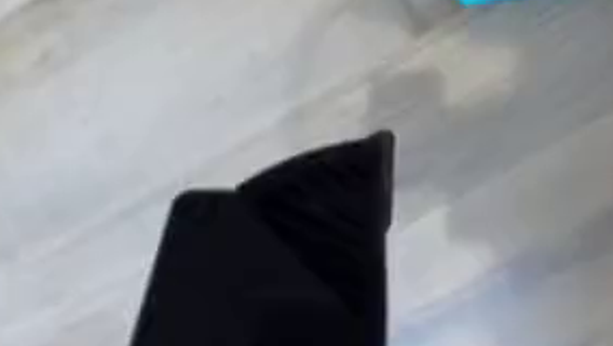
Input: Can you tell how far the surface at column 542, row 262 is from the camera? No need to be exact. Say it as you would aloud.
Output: Seventeen inches.
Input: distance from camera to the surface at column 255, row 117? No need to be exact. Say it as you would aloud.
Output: Eighteen inches.
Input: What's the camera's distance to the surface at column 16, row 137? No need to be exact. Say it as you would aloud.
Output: Twenty inches.
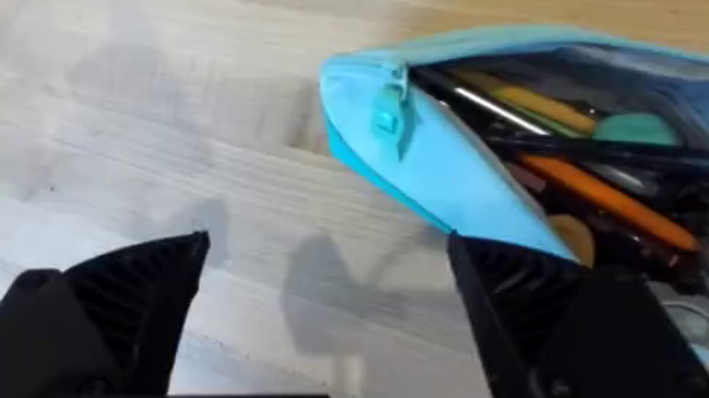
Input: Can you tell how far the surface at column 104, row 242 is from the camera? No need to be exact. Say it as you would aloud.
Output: Fifteen inches.
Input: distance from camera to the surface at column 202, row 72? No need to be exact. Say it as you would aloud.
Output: Fifteen inches.
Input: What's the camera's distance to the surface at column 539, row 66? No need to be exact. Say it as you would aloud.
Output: Eleven inches.
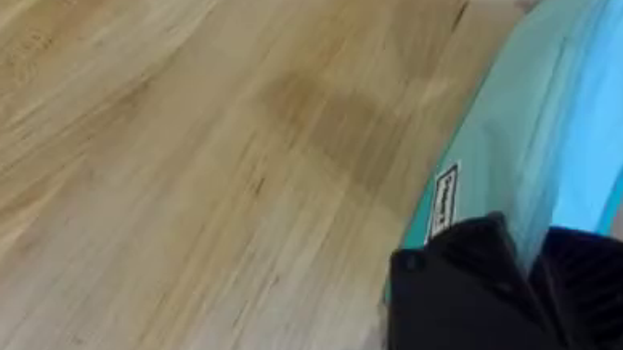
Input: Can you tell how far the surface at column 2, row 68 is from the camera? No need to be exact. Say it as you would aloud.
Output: Thirteen inches.
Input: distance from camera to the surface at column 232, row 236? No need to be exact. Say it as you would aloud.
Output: Eleven inches.
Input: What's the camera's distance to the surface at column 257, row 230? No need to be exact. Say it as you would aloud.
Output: Eleven inches.
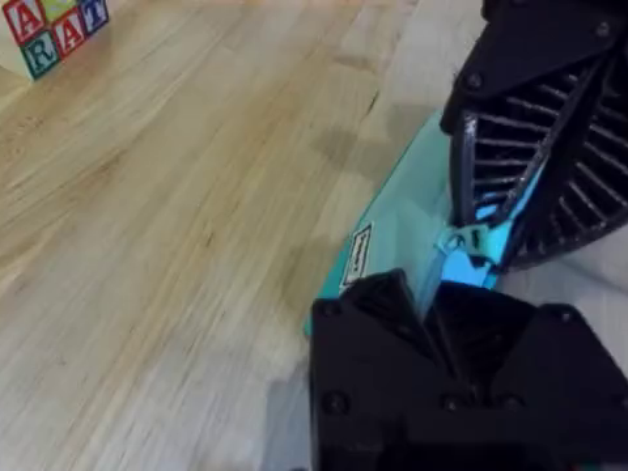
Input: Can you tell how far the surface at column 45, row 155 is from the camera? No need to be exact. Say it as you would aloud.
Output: Twelve inches.
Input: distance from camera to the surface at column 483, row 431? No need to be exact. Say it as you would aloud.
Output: Four inches.
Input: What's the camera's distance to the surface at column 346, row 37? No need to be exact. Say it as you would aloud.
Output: Sixteen inches.
